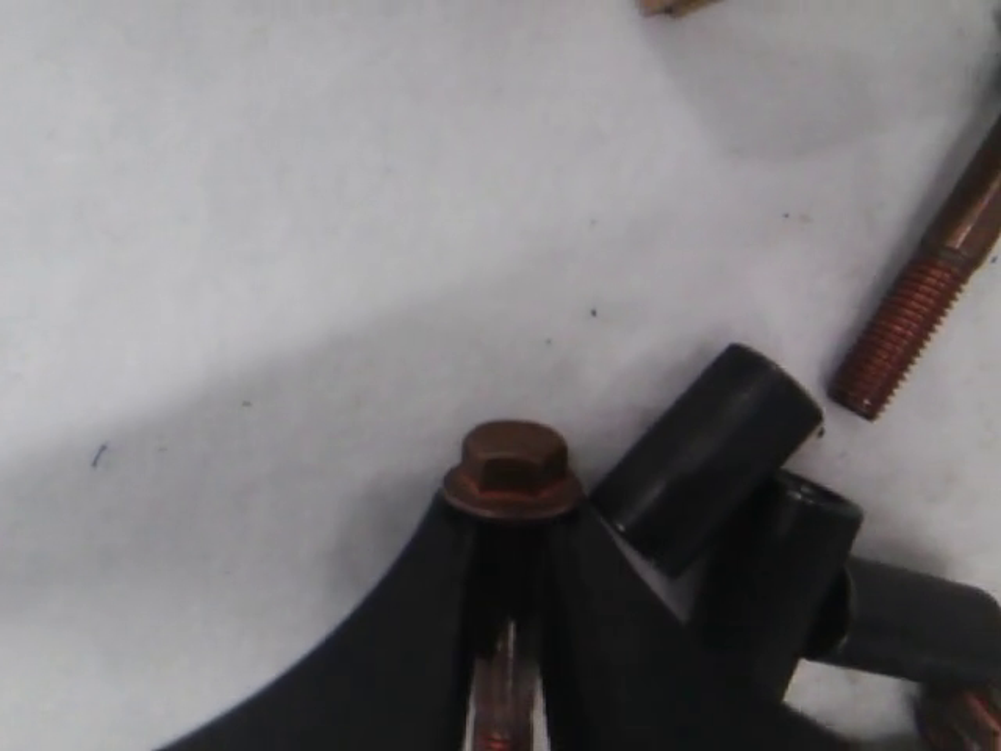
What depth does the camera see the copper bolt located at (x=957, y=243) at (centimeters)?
11.7 centimeters from the camera.
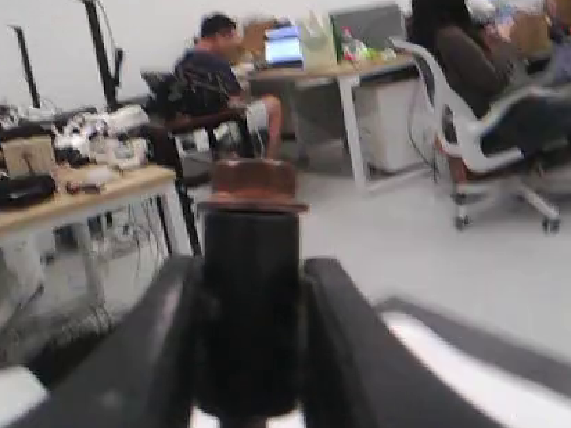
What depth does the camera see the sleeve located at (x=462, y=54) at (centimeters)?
279.2 centimeters from the camera.
